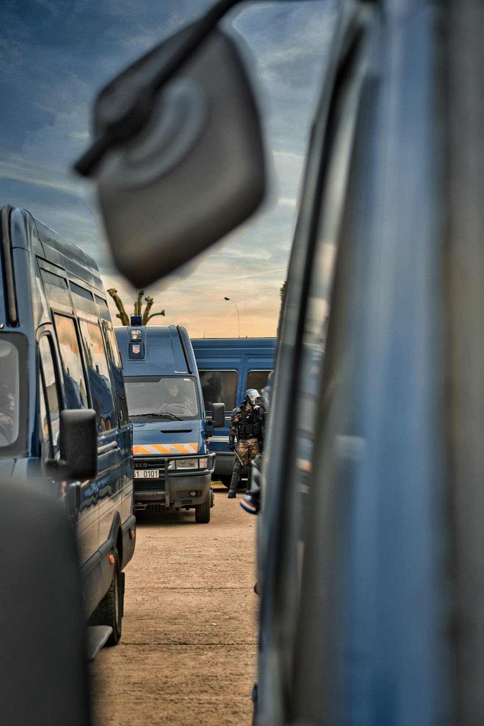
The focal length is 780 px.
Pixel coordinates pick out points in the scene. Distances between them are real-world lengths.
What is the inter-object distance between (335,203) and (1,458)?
278 centimetres

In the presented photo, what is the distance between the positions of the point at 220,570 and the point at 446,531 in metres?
8.06

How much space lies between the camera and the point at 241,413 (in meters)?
14.0

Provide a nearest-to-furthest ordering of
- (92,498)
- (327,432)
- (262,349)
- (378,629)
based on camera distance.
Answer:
(378,629) → (327,432) → (92,498) → (262,349)

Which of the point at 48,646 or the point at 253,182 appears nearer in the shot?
the point at 253,182

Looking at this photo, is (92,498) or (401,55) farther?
(92,498)

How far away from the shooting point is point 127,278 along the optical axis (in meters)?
1.29

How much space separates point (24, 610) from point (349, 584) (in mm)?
1379

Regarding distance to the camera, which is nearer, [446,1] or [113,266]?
[446,1]

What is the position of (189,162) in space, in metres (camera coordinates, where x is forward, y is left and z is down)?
(1.24, 0.08, -0.32)

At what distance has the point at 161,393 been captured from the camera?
12867 mm

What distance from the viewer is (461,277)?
989 mm

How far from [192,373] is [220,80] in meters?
11.7

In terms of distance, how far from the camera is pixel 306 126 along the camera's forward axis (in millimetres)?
1513

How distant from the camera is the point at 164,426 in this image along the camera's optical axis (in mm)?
12273

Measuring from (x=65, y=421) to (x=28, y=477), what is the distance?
1.05 feet

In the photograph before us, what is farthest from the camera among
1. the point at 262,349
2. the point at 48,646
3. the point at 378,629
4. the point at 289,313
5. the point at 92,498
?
the point at 262,349

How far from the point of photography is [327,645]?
102 cm

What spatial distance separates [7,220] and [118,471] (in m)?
2.61

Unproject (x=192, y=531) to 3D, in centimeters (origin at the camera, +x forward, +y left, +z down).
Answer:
(1148, 72, 248)

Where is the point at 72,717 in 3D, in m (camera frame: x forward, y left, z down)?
(1.95, 0.42, 0.89)

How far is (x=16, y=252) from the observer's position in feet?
13.2

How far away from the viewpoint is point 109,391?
240 inches
